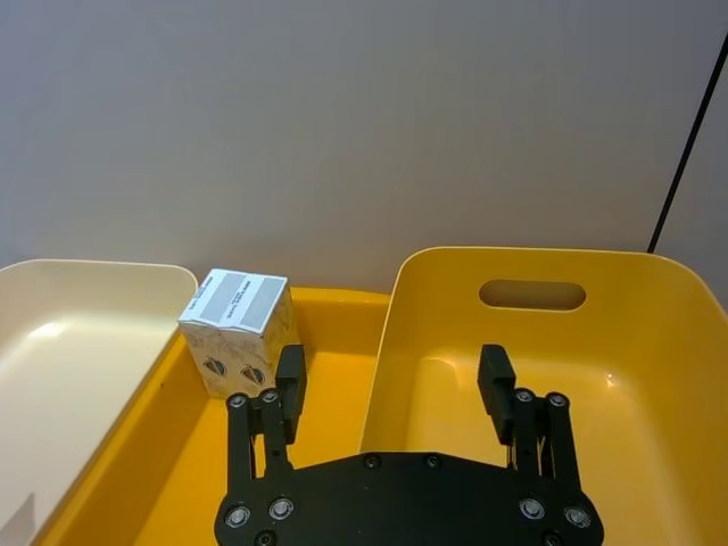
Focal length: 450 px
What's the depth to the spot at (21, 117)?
Depth: 35.1 cm.

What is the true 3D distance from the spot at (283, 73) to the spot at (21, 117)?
Roughly 23.0 cm in a straight line.

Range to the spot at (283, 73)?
Looks like 28.8 cm.

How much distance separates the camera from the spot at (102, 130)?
Looks like 34.4 cm.

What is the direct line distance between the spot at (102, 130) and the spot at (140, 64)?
Roughly 7.2 cm in a straight line.

